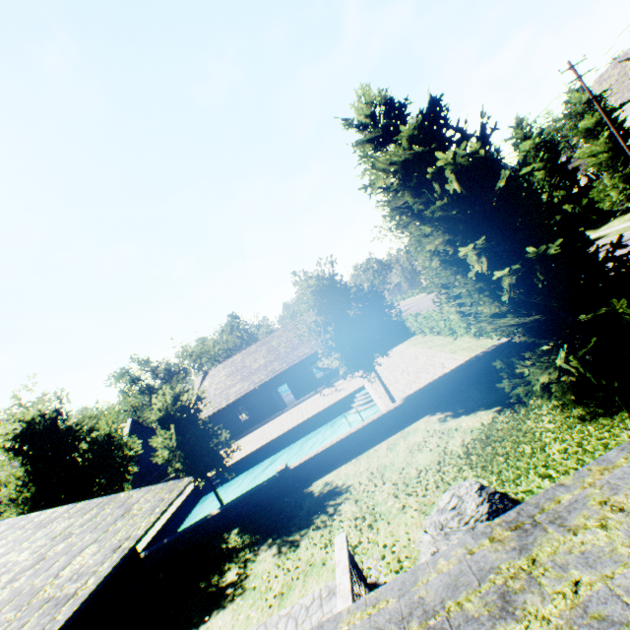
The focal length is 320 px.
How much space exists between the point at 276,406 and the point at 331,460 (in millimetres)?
20940

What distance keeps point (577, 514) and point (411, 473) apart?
8.01 meters

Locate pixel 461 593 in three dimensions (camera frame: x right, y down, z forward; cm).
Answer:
(95, 181, 205)

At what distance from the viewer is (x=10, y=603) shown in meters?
4.68

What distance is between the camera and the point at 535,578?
1850 mm

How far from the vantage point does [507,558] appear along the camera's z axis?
6.91ft

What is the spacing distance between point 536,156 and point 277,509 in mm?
36105

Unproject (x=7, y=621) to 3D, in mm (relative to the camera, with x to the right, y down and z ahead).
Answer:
(-4215, 4202, 4316)

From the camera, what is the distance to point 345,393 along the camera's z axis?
945 inches

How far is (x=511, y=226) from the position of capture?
816 cm

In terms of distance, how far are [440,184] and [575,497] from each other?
758 centimetres

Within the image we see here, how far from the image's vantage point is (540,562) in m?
1.93

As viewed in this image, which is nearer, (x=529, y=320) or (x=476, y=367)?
(x=529, y=320)

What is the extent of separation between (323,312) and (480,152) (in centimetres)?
868

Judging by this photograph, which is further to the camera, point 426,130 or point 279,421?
point 279,421

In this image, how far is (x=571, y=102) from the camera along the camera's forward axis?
24078 millimetres

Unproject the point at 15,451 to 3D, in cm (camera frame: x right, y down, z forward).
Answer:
(-1297, 590, 1363)

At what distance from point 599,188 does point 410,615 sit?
3346 centimetres

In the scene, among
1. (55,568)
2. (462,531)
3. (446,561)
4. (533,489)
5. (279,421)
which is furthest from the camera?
(279,421)

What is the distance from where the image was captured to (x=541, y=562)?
1.93 meters

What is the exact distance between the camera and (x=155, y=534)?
17.7m

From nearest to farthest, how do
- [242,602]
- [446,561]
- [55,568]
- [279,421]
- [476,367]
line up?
[446,561] < [55,568] < [242,602] < [476,367] < [279,421]
